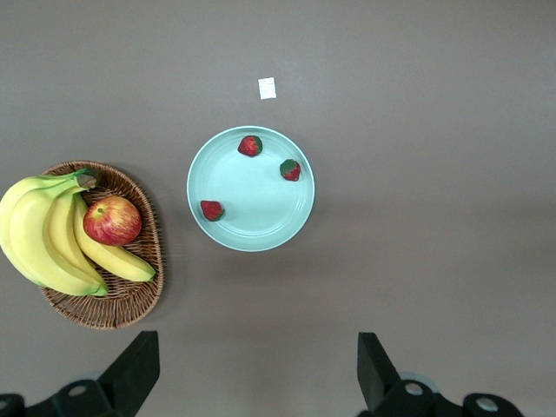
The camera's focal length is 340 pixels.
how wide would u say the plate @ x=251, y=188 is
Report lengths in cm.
19.9
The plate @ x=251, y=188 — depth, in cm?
54.3
